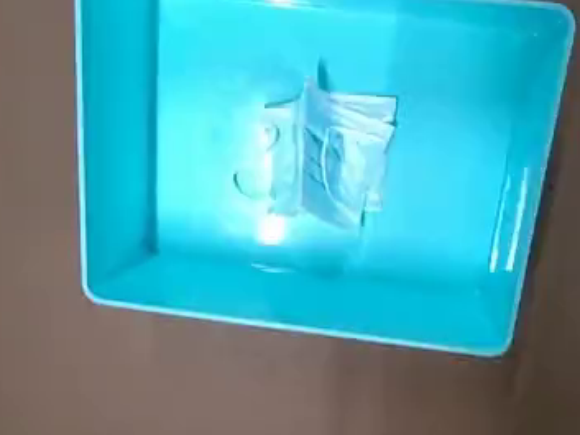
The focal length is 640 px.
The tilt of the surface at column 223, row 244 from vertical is 89 deg.
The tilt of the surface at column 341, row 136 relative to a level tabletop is 5 deg.
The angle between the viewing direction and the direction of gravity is 17 deg.
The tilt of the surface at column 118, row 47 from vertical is 6 deg.
